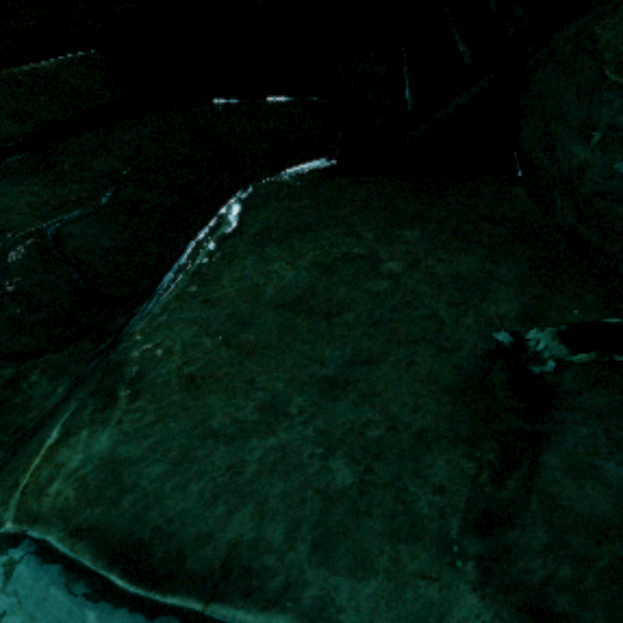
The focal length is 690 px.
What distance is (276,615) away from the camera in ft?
5.24

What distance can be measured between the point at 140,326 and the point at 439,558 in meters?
1.48

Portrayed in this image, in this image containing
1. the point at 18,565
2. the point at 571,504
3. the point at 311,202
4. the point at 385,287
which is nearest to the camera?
the point at 571,504

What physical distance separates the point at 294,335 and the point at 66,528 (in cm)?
87

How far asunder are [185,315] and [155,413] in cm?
52

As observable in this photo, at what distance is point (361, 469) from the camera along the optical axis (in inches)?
72.8

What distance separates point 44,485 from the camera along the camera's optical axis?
2.05 m

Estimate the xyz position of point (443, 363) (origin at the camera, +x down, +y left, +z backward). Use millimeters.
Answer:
(160, -414, -2116)

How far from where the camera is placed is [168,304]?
273 centimetres

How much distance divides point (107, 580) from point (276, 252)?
1.43 meters

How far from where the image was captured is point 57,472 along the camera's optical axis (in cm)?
207

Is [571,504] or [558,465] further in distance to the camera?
[558,465]

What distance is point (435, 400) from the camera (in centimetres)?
199

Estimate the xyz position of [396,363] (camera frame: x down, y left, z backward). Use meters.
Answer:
(0.16, -0.27, -2.16)

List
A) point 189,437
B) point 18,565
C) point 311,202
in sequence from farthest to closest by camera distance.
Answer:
point 311,202 > point 189,437 > point 18,565

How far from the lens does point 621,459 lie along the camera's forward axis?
1744 millimetres

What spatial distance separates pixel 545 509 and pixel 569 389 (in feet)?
1.53

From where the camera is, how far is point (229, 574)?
172cm

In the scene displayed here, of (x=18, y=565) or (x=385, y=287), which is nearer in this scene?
(x=18, y=565)

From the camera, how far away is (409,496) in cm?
174

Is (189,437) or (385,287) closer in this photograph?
(189,437)

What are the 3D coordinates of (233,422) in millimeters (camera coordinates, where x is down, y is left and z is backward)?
(321, 215, -2118)

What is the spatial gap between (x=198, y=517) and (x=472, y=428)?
0.75 m
